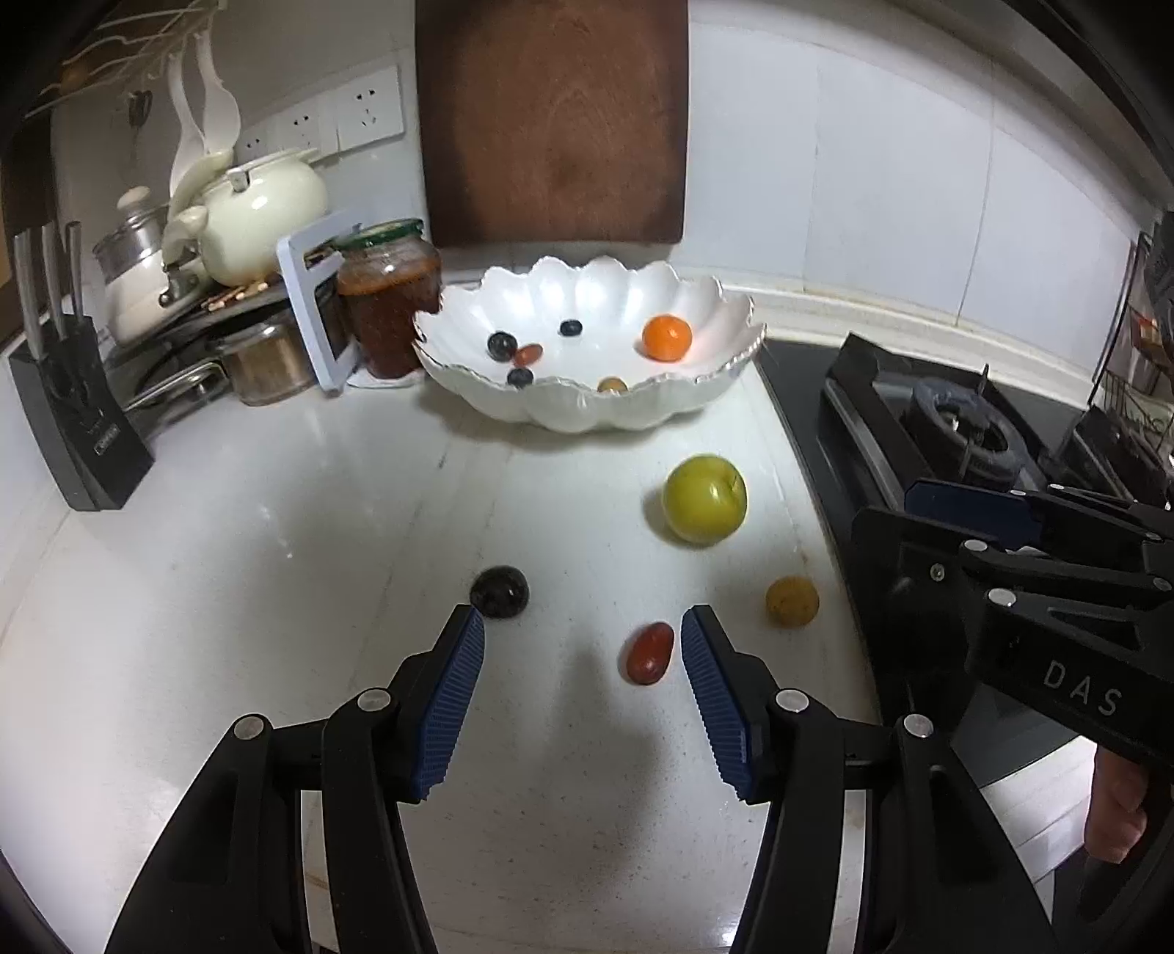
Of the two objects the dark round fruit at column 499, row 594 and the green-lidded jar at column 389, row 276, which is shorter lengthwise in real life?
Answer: dark round fruit
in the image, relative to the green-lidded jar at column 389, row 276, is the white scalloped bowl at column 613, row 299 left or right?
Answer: right
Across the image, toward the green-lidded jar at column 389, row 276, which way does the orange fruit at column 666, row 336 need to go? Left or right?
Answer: left
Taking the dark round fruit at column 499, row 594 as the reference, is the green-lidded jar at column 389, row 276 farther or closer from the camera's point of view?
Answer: farther
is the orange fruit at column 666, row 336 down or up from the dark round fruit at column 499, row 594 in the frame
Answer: up
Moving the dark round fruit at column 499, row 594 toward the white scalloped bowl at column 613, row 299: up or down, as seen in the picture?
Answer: up
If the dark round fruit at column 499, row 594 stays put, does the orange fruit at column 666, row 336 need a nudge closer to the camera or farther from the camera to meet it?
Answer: closer
